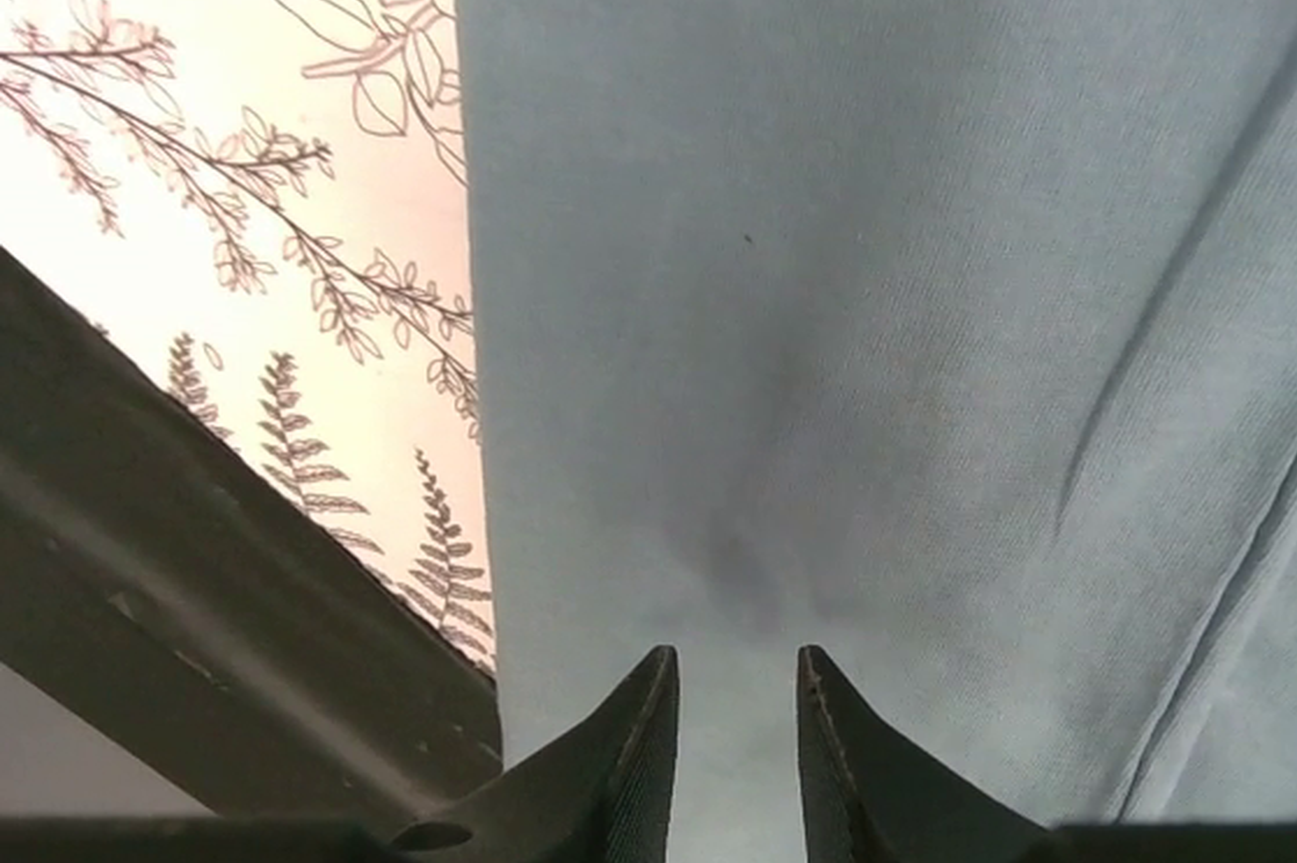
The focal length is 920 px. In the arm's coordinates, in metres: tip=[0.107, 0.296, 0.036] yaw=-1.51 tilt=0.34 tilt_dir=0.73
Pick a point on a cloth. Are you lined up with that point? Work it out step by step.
Cloth: pixel (1003, 342)
Going straight down, the gripper lands at: (764, 580)
Offset right in the picture ≈ 0.035 m
Offset up in the picture ≈ 0.050 m
Picture right, in the arm's axes = (cos(yaw), sin(yaw)) = (cos(-1.51), sin(-1.51)) = (0.061, -0.998)
Picture up, in the arm's axes = (-sin(yaw), cos(yaw)) = (0.998, 0.061)
Move = offset right * picture right + offset up * picture up = 0.035 * (0.061, -0.998) + 0.050 * (0.998, 0.061) = (0.052, -0.032) m
Target = tip + move = (0.107, 0.296) + (0.052, -0.032) = (0.159, 0.264) m
Distance to move = sqrt(0.052^2 + (-0.032)^2) = 0.061 m
Lined up (within 0.02 m)? 0.061 >= 0.02, so no
